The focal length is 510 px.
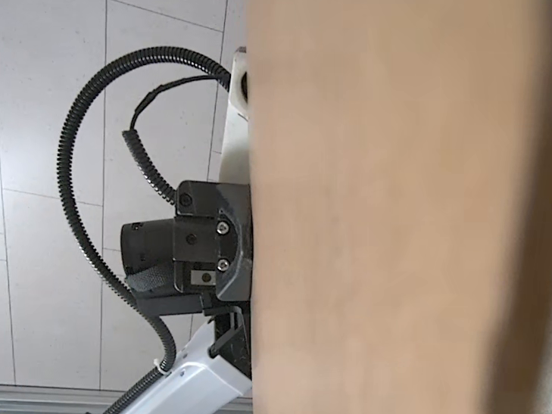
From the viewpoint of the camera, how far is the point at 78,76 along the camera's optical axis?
67.6 cm

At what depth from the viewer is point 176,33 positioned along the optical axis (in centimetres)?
67.2

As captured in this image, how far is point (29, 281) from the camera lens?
2.447 feet

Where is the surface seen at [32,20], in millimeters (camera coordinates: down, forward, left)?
(-175, 654, 249)

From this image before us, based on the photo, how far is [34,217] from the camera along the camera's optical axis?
718 mm

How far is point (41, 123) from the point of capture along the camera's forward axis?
2.253 ft

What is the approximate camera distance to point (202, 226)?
34.8 cm

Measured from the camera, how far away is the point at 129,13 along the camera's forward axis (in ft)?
2.170

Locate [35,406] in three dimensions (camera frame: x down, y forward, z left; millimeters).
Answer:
(285, 796, 353)

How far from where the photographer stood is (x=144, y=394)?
47.9 centimetres

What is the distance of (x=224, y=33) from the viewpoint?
0.679 meters

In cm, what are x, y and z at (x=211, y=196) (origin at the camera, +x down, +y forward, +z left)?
(-0.2, 35.4, 3.9)
